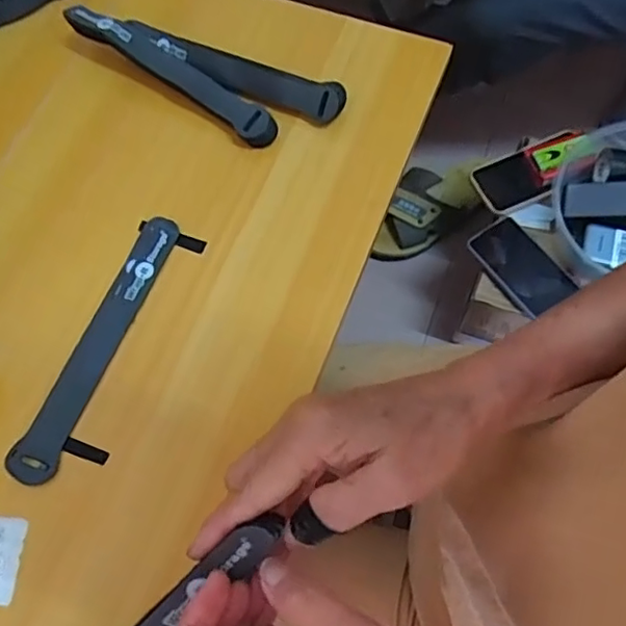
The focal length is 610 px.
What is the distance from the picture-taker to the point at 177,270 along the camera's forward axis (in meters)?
0.440

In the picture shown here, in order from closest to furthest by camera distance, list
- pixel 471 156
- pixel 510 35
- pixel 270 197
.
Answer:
pixel 270 197, pixel 510 35, pixel 471 156

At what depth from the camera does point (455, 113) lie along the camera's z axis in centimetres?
105.4

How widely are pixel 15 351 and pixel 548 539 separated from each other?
432 mm

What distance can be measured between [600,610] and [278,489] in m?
0.130

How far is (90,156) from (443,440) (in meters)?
0.428

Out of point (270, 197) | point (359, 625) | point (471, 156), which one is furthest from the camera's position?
point (471, 156)

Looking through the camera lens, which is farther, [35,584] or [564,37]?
[564,37]

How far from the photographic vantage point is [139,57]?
0.485 metres

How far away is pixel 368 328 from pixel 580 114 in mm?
556

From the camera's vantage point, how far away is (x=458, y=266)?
3.250 feet

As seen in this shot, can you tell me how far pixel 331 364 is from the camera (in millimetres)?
503

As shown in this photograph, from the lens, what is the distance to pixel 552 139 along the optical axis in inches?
32.51

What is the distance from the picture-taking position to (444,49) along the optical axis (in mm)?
514

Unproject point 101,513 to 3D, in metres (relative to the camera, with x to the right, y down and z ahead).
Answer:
(-0.133, 0.126, 0.383)

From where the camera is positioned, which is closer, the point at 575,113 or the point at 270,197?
the point at 270,197

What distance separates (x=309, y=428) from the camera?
0.831 feet

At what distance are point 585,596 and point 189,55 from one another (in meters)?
0.461

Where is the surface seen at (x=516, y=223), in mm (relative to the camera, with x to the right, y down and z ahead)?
(270, -119, 807)

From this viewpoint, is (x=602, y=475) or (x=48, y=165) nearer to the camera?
(x=602, y=475)

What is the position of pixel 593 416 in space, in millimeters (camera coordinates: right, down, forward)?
(121, 45, 262)

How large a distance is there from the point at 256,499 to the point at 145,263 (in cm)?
23.6

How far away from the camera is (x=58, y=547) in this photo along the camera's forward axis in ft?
1.230
